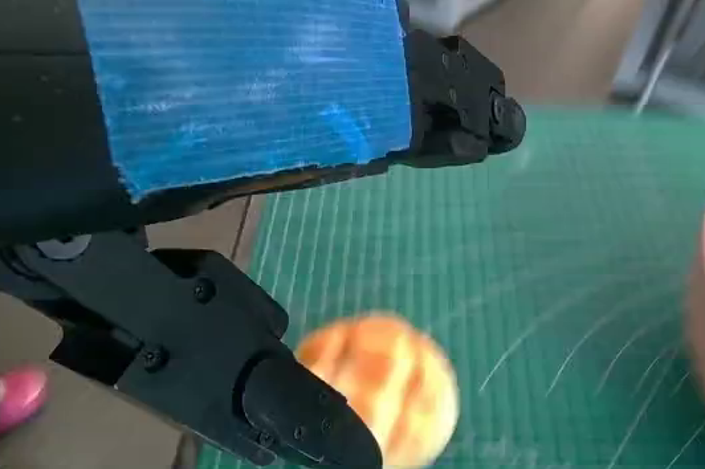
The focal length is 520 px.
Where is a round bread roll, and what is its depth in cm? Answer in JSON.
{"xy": [395, 376], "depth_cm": 22.1}
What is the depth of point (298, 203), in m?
0.335
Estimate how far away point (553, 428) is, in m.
0.253
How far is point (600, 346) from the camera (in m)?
0.281
